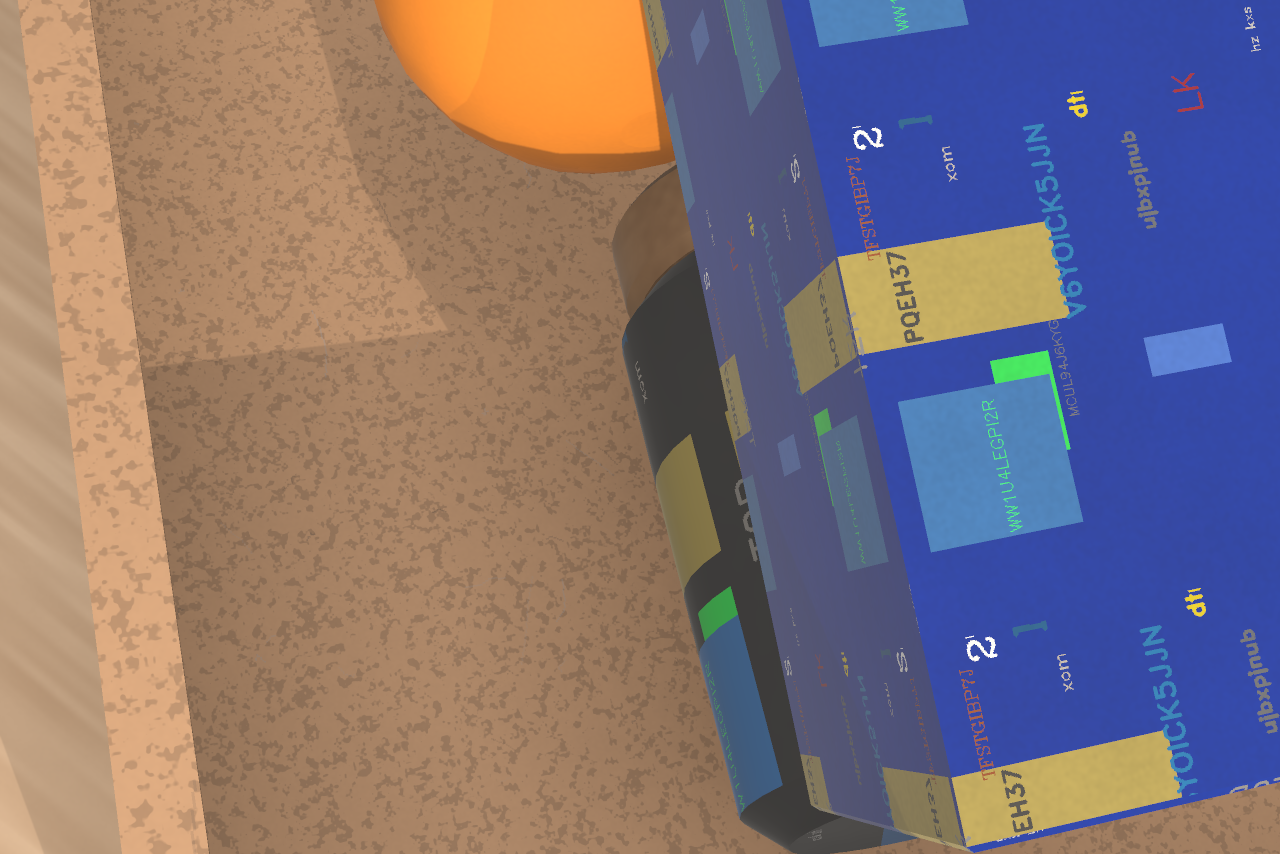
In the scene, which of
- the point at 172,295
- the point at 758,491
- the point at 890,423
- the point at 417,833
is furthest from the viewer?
the point at 172,295

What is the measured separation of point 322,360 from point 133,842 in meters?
0.159

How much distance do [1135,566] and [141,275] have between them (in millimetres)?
197

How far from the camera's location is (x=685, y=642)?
0.304 m

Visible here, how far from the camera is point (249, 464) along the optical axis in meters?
0.303

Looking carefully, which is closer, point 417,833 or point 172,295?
point 417,833

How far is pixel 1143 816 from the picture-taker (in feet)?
1.006

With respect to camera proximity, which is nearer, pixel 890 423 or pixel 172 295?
pixel 890 423

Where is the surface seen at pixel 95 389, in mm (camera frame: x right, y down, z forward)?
(-54, -4, 179)

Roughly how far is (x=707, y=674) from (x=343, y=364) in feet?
0.290

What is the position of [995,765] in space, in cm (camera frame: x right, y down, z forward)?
(3.4, 3.2, 17.0)

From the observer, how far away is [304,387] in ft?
1.019

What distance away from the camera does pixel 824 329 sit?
18.4 centimetres

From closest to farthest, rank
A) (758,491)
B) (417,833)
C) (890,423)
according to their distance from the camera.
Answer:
(890,423) < (758,491) < (417,833)

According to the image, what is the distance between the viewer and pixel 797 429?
0.664 feet

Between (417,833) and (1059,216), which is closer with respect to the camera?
(1059,216)

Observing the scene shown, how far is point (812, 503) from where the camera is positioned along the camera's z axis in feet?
0.662

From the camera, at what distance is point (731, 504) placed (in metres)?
0.265

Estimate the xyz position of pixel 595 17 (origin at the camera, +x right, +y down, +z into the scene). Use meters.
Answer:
(-0.006, -0.057, 0.251)

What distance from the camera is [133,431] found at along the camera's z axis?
17.8 centimetres

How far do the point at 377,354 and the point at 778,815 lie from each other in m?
0.111
